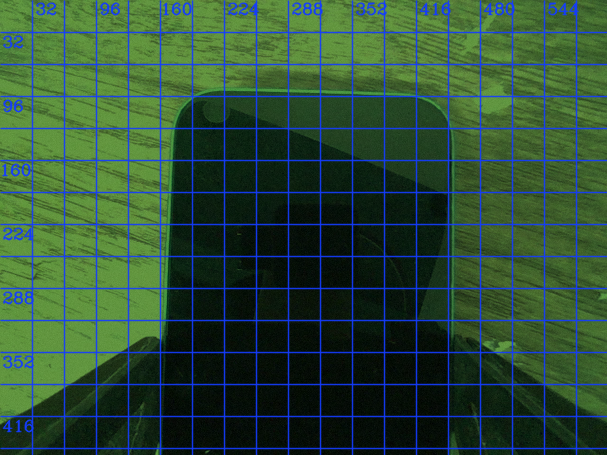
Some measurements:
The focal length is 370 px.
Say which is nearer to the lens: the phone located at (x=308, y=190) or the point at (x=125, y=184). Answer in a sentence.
The closer one is the phone located at (x=308, y=190).
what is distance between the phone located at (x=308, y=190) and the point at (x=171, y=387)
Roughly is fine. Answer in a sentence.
They're about 6 cm apart.
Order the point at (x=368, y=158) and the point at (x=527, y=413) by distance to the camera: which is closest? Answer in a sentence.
I'd say the point at (x=527, y=413).
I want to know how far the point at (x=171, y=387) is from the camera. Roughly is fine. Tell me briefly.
Maybe 9 cm.
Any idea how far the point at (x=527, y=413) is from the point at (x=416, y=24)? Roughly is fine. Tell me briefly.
About 10 cm apart.
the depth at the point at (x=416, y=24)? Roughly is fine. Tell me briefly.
Looks like 10 cm.
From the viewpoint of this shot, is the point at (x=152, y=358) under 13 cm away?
yep
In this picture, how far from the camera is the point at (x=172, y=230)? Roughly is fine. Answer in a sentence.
That's 9 cm.
